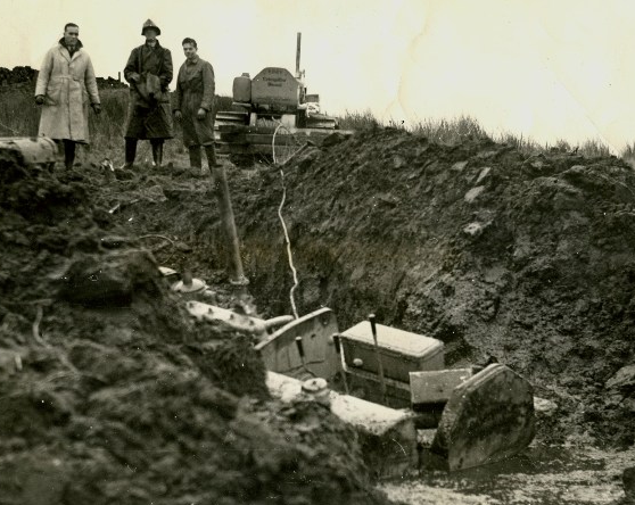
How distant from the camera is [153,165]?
12.0 m

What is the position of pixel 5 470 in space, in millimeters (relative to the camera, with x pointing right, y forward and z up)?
(-966, 2644, -674)

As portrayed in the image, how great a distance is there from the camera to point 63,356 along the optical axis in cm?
311

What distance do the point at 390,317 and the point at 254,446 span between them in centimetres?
440

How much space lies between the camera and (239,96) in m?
15.3

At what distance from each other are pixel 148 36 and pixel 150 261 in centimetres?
819

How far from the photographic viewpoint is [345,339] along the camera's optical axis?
582 centimetres

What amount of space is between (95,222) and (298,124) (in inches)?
464

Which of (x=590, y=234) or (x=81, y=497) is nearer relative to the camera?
(x=81, y=497)

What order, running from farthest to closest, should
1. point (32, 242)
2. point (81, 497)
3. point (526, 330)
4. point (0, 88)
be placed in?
1. point (0, 88)
2. point (526, 330)
3. point (32, 242)
4. point (81, 497)

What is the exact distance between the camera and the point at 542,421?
18.4 ft

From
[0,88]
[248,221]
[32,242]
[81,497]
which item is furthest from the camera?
[0,88]

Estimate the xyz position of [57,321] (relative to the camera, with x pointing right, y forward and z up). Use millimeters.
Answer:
(-1019, 3360, -270)

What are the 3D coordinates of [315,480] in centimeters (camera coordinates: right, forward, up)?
(-1, 299, -79)

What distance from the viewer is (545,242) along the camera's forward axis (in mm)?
6981

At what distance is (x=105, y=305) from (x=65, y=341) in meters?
0.34

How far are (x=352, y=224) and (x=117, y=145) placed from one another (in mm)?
9092

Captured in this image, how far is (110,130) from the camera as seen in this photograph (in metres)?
16.9

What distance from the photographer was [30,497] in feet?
8.59

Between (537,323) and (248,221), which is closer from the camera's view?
(537,323)

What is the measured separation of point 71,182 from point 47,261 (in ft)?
2.47

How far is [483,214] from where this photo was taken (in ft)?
24.4

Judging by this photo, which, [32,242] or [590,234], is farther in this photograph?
[590,234]
